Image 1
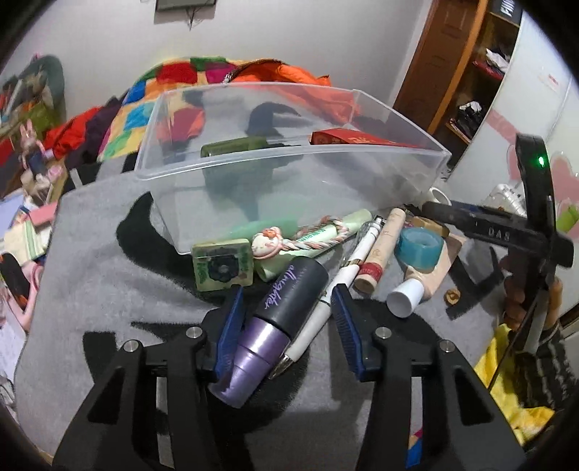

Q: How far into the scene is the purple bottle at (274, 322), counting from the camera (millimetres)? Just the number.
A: 99
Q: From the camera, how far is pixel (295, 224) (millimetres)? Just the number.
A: 150
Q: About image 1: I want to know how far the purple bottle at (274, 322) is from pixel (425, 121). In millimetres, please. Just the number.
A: 2309
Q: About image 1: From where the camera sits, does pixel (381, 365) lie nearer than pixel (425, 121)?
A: Yep.
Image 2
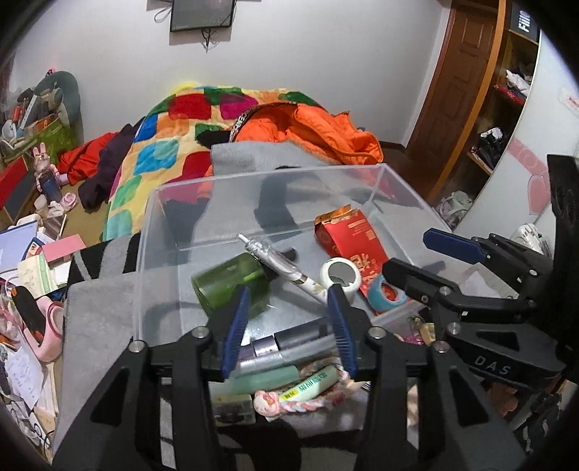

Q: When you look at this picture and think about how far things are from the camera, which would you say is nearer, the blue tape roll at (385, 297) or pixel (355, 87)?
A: blue tape roll at (385, 297)
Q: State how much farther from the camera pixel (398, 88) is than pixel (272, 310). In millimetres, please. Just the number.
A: 1424
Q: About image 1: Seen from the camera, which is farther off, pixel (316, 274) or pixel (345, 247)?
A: pixel (345, 247)
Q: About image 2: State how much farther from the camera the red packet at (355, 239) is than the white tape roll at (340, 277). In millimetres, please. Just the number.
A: 31
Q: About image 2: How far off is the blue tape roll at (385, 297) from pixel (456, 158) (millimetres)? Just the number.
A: 1346
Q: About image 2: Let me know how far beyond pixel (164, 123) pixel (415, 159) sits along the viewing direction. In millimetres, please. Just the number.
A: 1477
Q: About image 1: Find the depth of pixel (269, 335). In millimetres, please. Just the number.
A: 95
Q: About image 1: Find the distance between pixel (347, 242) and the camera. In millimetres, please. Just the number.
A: 168
